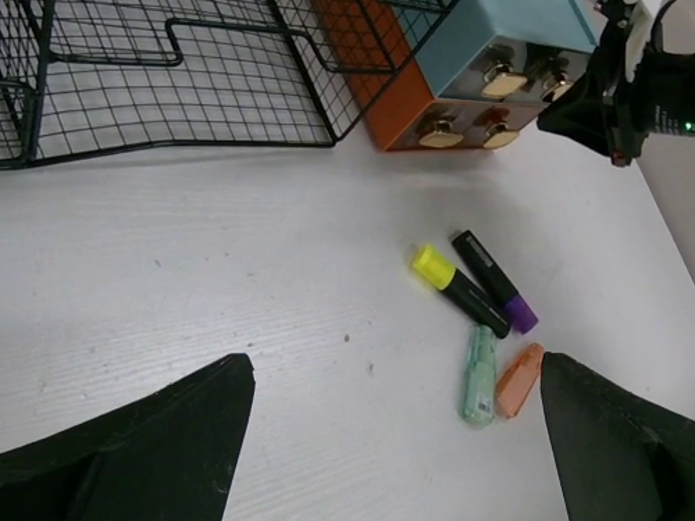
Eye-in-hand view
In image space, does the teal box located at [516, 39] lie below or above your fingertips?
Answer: The teal box located at [516, 39] appears above the fingertips in the photo.
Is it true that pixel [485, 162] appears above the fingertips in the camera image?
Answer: Yes.
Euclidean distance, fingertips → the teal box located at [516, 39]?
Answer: About 0.317 m straight-line.
